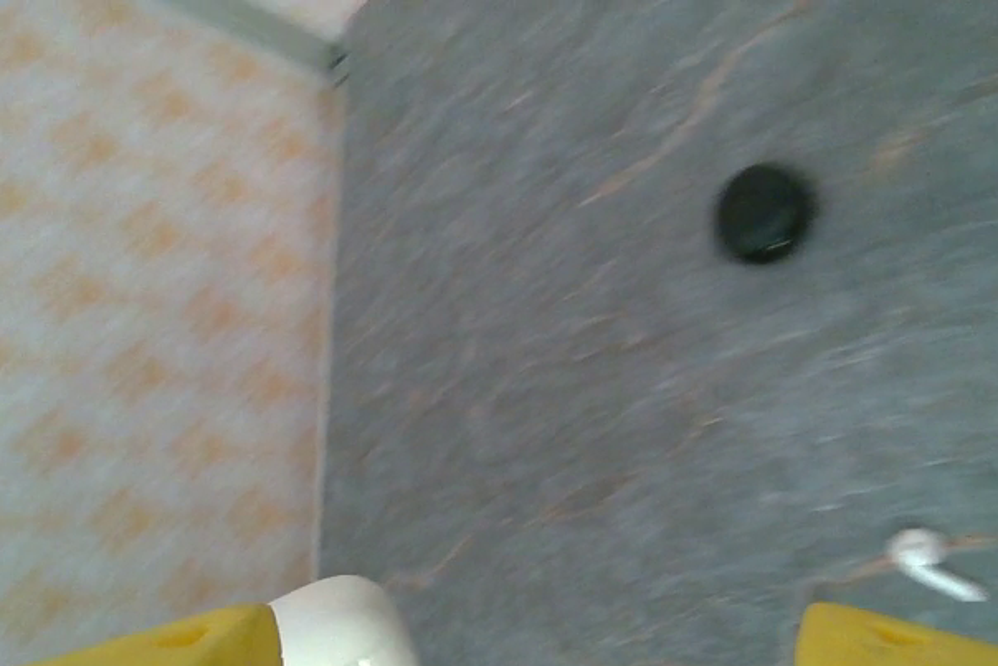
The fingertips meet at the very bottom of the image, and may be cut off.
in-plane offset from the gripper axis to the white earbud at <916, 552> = 0.15 meters to the right, then 0.10 meters down
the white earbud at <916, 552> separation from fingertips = 0.23 meters
